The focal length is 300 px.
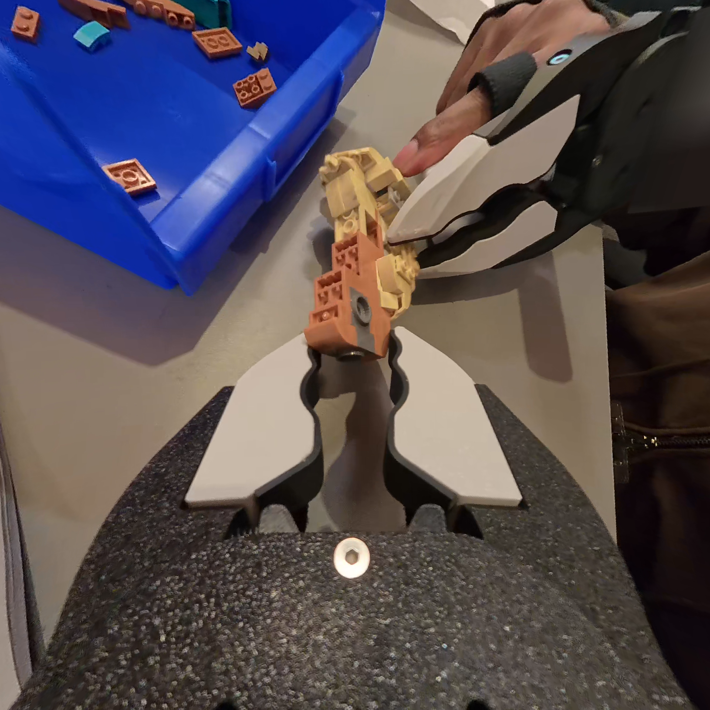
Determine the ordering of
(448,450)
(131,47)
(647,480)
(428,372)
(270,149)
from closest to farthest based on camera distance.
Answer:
(448,450) < (428,372) < (270,149) < (131,47) < (647,480)

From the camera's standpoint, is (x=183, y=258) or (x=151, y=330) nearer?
(x=183, y=258)

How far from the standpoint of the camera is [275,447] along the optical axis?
0.074 meters

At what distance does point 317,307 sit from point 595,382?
22.7cm

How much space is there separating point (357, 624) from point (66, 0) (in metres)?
0.298

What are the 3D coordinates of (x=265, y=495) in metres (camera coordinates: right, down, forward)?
(-0.019, 0.030, 0.064)

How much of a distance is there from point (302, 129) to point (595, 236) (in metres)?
0.290

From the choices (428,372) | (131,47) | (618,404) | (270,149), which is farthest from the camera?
(618,404)

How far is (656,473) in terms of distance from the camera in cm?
23.5

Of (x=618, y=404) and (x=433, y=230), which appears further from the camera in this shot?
(x=618, y=404)

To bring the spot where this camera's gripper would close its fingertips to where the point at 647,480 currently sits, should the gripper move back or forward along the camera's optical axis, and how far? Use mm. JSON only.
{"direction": "forward", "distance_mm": 96}

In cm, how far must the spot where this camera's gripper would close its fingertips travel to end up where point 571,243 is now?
24.7

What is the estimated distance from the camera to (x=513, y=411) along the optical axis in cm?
19.1

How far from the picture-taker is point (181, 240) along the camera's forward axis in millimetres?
100

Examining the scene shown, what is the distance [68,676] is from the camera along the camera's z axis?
0.135 ft

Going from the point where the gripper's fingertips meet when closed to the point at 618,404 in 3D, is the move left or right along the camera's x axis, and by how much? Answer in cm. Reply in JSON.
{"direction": "right", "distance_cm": 24.1}

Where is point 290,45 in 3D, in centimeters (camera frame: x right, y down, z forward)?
(-4.3, -20.5, 19.7)

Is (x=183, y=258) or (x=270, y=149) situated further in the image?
(x=270, y=149)

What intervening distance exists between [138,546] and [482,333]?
0.653 ft

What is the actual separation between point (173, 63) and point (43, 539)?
248mm

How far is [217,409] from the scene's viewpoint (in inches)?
3.33

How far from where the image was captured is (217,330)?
0.145 m

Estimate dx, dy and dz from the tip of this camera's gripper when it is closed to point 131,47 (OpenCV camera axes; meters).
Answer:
(-0.127, -0.166, 0.026)

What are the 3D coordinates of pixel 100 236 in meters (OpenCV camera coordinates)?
(-0.089, -0.042, 0.104)

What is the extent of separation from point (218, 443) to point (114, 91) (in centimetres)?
20.7

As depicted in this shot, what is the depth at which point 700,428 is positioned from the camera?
0.217 metres

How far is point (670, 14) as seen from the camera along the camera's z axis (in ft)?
0.396
